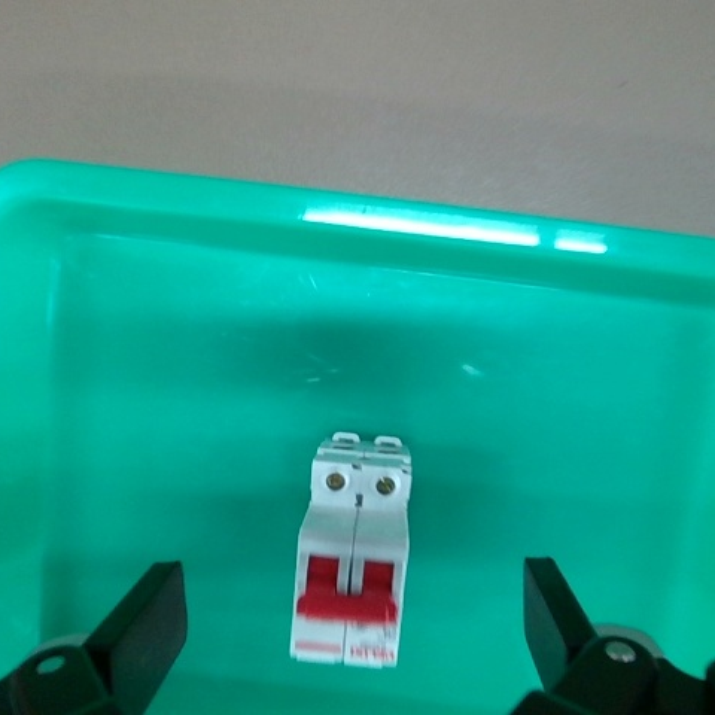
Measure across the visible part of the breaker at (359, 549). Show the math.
Actual span: about 3.5 cm
Edges: (298, 544), (408, 554)
Apparent span = sqrt((408 - 298)^2 + (554 - 544)^2) = 110 px
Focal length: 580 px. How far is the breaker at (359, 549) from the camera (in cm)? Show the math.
Depth = focal length * actual span / apparent span = 580 * 3.5 / 110 = 18.5 cm
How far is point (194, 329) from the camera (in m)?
0.243
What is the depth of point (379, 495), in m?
0.205
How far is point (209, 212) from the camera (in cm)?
21.6
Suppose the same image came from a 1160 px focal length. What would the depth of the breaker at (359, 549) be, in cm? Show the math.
Depth = focal length * actual span / apparent span = 1160 * 3.5 / 110 = 36.9 cm
